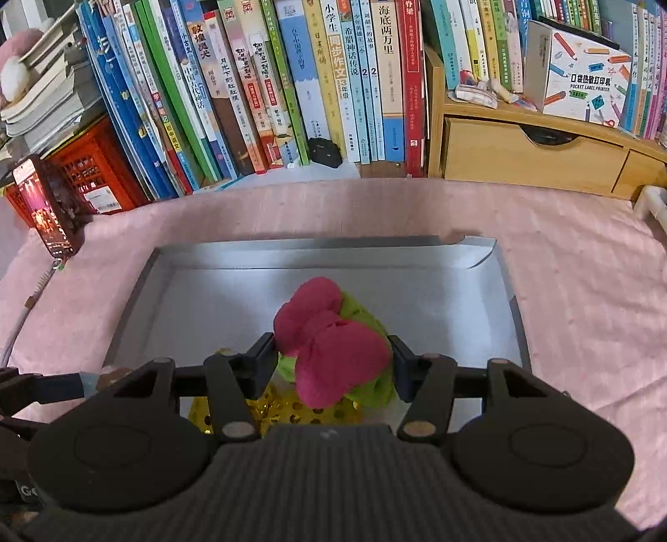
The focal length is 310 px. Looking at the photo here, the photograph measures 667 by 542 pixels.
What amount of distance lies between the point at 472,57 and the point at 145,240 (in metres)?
0.418

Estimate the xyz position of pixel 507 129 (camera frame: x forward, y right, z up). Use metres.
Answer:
(0.242, 0.169, 0.129)

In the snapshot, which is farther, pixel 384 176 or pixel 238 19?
pixel 384 176

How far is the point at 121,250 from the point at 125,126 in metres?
0.149

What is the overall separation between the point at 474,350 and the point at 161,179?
1.281 ft

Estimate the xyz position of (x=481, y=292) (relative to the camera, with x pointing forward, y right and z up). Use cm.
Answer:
(21.4, 11.4, -2.1)

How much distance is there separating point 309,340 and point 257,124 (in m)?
0.289

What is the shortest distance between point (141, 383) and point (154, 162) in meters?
0.339

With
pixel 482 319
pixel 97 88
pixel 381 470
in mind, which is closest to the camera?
pixel 381 470

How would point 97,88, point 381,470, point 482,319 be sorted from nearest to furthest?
point 381,470
point 482,319
point 97,88

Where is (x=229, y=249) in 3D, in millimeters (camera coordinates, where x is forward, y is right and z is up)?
(251, -84, 13)

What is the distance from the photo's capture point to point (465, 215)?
272 mm

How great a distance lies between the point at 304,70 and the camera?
280 millimetres

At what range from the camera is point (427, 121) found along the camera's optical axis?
275mm

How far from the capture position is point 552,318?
0.196 metres

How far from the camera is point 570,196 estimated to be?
269 mm

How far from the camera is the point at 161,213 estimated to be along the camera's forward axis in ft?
1.113

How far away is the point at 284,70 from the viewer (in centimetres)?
27.2

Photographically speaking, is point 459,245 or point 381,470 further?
point 459,245

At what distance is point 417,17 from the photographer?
0.617 feet

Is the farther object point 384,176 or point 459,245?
point 384,176

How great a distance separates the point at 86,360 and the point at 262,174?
0.974 ft

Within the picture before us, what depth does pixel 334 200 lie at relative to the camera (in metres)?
0.308
